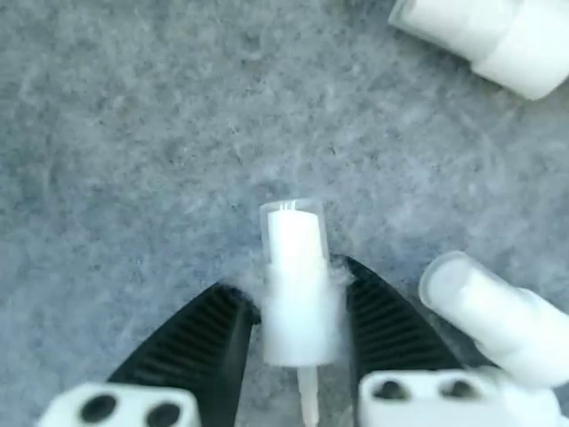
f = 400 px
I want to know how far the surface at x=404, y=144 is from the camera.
4.3 inches
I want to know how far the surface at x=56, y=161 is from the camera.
4.6 inches
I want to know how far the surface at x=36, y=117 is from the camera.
4.5 inches
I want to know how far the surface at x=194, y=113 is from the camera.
4.4 inches
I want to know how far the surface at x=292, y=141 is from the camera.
4.4 inches
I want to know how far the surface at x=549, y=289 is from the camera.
4.5 inches
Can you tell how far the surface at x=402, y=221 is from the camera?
4.5 inches
